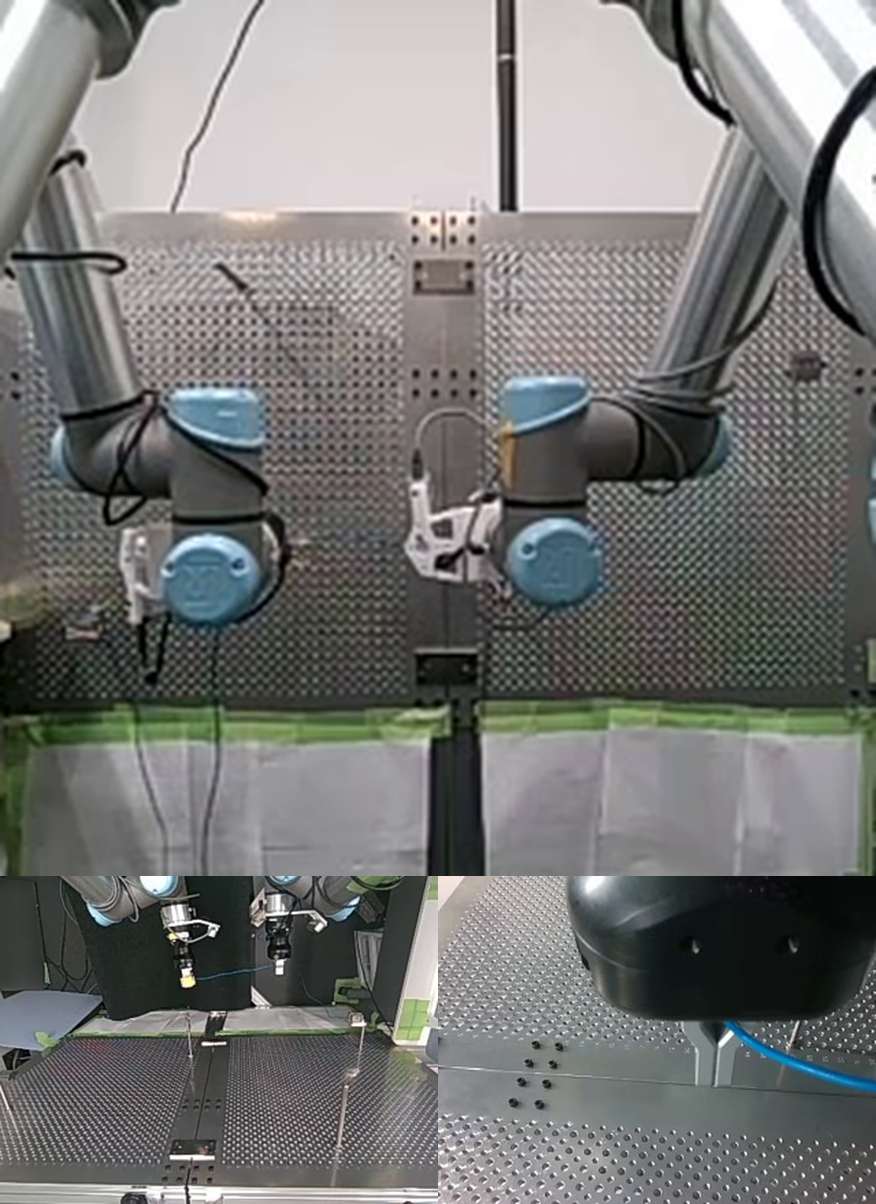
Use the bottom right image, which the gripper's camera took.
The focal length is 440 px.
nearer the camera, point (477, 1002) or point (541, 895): point (477, 1002)
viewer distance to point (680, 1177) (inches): 18
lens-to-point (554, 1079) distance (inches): 22
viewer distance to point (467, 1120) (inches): 20
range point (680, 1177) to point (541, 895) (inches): 24
